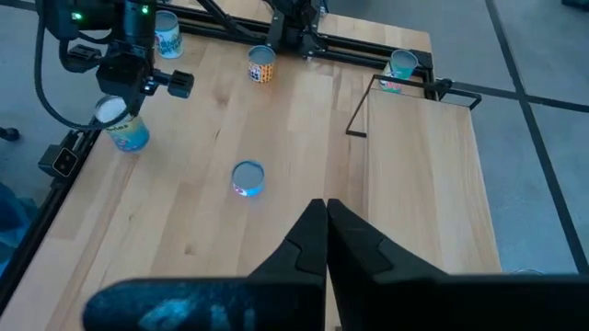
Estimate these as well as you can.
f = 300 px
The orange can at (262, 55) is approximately 5.7 cm in width.
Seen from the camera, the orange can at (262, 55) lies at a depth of 68.8 cm.
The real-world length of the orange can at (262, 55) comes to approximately 8.4 cm.
